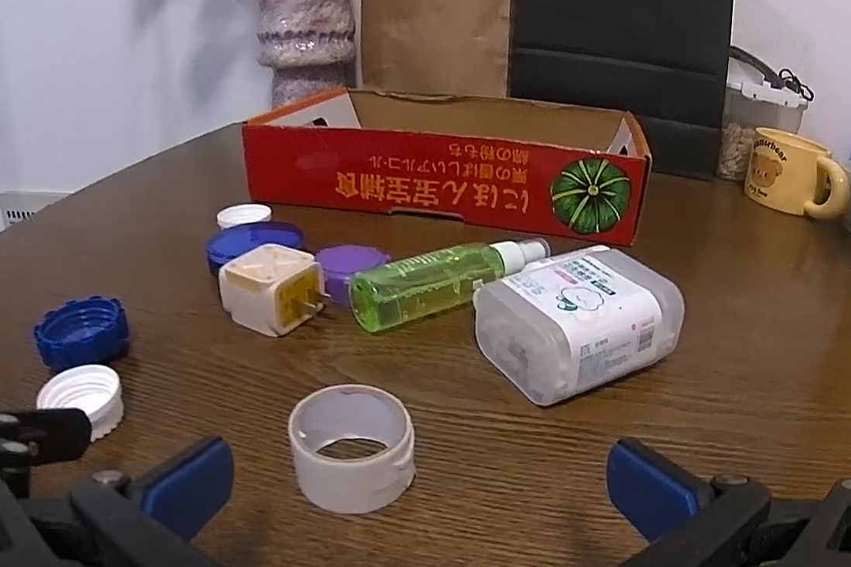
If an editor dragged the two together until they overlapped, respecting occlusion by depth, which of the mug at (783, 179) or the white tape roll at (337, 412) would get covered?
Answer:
the mug
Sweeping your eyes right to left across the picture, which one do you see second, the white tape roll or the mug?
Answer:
the white tape roll
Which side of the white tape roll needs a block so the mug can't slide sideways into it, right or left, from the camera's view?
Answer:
right
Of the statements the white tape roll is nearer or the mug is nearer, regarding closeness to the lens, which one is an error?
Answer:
the mug is nearer
